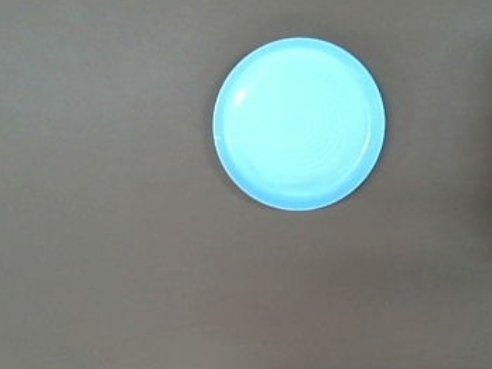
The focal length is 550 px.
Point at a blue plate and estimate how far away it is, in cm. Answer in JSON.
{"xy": [299, 118], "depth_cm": 60.4}
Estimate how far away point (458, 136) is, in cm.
60.4
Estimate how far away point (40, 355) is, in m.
0.67
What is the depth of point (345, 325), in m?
0.64
